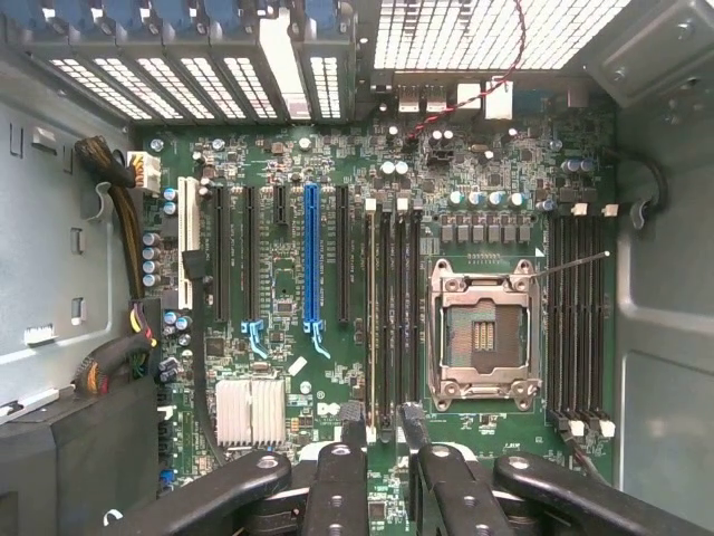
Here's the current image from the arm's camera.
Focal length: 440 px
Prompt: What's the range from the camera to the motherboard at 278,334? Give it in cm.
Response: about 29.6 cm

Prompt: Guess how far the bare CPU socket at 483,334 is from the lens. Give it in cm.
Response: about 29.6 cm

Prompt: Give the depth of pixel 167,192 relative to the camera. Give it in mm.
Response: about 288 mm

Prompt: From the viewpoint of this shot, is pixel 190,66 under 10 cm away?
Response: no

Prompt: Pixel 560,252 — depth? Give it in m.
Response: about 0.296 m

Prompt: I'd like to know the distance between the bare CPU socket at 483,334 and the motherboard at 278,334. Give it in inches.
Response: about 5.4 in

